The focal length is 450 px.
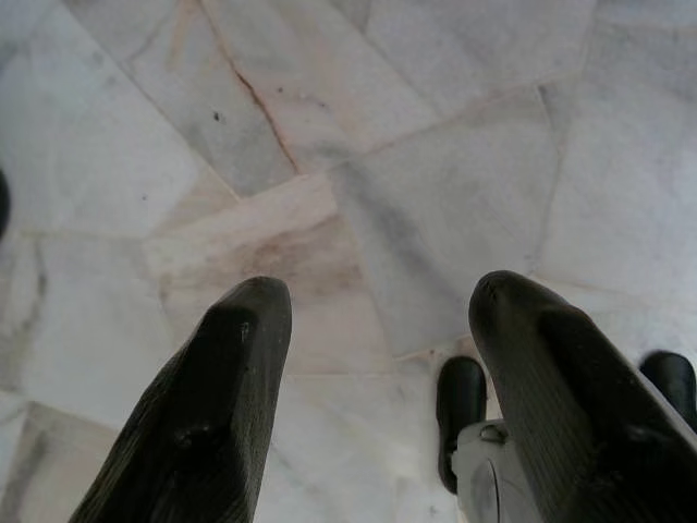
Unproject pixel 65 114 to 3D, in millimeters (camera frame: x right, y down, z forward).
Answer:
(-546, -281, 829)

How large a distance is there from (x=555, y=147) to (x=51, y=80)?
92.3 centimetres

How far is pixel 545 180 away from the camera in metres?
0.676

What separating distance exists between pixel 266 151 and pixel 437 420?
0.511 m

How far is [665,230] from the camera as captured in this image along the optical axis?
0.653 meters

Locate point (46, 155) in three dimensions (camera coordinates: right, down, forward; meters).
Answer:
(-0.589, -0.207, 0.837)

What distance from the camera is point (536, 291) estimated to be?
0.296ft

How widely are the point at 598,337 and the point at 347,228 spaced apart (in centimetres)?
64.0

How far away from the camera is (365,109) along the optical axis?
2.349 ft

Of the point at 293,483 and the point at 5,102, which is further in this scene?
the point at 5,102

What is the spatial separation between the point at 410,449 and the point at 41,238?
0.772m

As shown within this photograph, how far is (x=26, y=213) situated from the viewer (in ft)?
2.754

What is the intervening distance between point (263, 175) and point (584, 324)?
700 mm

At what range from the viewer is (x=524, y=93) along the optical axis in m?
0.687

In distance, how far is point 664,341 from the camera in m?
0.643

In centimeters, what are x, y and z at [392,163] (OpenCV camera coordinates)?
(6.4, -15.8, 70.6)

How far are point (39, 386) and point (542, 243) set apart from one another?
0.920 meters

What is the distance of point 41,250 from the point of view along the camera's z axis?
82.6cm

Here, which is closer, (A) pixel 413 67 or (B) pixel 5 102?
(A) pixel 413 67

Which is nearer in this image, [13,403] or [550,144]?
[550,144]

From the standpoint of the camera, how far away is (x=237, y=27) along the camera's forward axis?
2.461ft
